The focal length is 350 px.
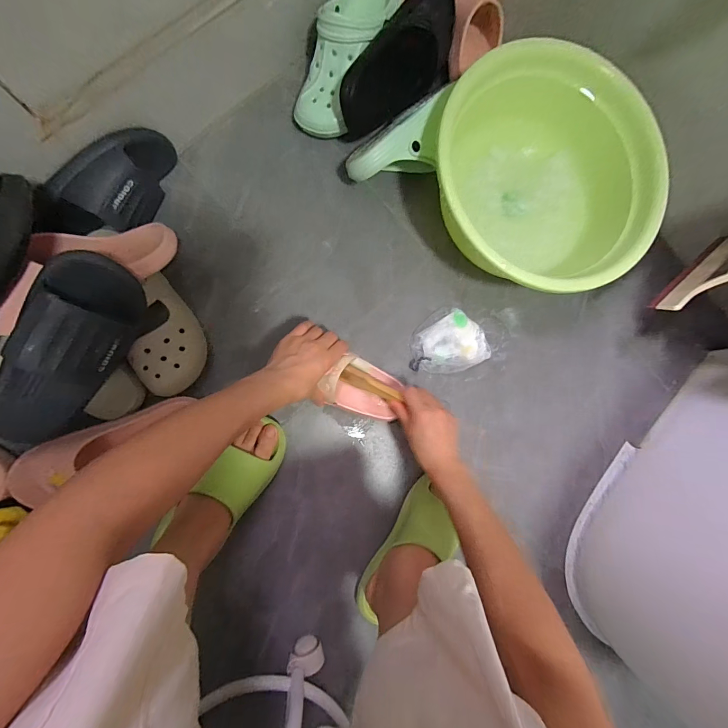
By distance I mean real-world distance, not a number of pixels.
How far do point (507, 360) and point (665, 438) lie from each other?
31.9 cm

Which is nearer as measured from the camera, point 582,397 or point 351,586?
point 351,586

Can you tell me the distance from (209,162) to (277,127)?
12.6cm

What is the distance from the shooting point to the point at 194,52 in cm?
50.1

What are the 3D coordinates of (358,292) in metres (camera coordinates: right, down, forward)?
(-0.009, -0.122, 0.596)

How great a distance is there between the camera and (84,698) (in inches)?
6.38

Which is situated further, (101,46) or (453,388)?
(453,388)

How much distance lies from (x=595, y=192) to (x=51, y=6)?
29.75 inches

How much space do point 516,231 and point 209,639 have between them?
2.799 feet

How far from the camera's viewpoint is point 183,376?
0.502 meters

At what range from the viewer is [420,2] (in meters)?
0.495

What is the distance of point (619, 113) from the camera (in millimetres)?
540

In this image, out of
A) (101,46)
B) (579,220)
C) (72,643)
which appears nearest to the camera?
(72,643)

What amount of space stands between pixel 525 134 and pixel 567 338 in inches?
14.52

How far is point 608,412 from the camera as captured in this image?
2.211 ft

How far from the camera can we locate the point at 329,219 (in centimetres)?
59.2

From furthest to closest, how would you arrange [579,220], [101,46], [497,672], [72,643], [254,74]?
[579,220], [254,74], [101,46], [497,672], [72,643]

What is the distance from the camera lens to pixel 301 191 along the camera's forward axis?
588 mm

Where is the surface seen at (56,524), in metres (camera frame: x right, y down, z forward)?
(-0.186, 0.097, 0.211)

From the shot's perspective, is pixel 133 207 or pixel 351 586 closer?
pixel 133 207

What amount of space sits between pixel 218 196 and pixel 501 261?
45.0 cm

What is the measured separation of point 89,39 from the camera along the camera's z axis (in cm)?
34.6

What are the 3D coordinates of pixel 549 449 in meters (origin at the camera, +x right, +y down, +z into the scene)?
(0.345, 0.159, 0.648)
